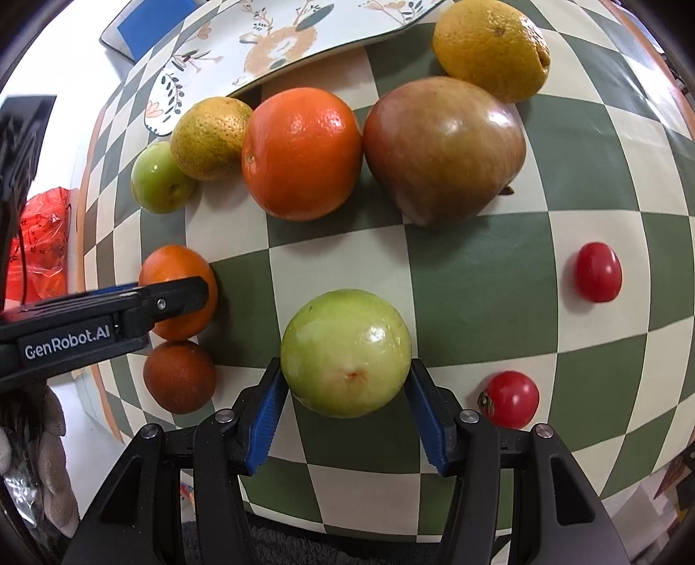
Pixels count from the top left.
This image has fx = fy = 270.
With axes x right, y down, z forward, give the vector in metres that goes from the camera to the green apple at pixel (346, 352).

(0.000, 0.017, 0.076)

